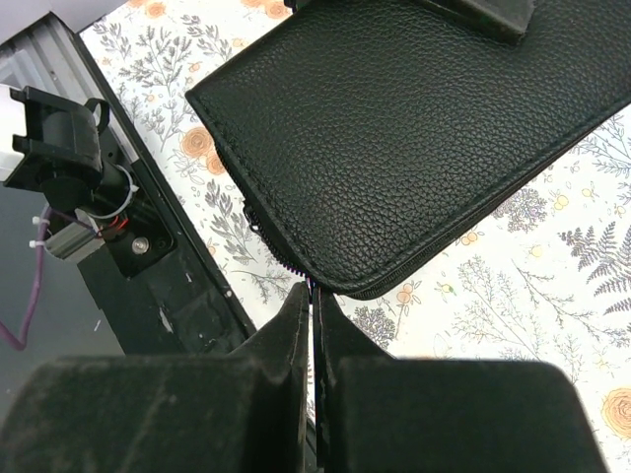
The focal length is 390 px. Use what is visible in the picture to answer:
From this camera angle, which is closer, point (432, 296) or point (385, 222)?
point (385, 222)

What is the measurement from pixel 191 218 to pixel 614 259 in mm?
429

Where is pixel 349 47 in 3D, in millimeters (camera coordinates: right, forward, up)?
(13, 145, 73)

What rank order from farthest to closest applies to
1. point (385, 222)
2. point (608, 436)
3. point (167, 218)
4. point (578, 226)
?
point (167, 218)
point (578, 226)
point (608, 436)
point (385, 222)

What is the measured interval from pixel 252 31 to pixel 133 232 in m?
0.291

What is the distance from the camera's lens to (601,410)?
33.1 cm

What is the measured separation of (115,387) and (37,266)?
515 mm

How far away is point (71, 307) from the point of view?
43.0cm

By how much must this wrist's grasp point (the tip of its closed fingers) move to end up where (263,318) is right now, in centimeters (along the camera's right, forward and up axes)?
(-5.2, 24.5, -6.0)

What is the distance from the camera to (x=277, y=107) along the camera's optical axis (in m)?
0.139

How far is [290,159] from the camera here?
0.133m

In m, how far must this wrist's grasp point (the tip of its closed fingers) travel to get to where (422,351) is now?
0.253

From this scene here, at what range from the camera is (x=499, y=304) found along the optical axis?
0.365 metres

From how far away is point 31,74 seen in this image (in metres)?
0.530

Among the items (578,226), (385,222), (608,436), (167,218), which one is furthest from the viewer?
(167,218)

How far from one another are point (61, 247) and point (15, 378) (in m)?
0.149

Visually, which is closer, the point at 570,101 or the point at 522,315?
the point at 570,101

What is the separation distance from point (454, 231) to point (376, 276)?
3.1 cm

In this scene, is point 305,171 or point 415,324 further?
point 415,324

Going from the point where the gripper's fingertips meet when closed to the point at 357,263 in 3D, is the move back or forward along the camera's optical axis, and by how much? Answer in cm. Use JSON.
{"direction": "back", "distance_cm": 2.6}

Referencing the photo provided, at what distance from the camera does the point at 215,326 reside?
403mm

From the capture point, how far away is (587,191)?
0.378 meters

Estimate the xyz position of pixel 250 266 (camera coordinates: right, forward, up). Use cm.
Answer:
(-6.9, 41.0, -2.7)

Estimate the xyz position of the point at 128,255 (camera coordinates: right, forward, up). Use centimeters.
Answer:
(-21.0, 43.3, -1.7)

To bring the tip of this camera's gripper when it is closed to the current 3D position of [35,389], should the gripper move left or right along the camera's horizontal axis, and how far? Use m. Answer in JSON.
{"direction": "left", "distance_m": 0.023}

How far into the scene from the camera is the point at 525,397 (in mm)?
32

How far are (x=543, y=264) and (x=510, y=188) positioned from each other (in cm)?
28.5
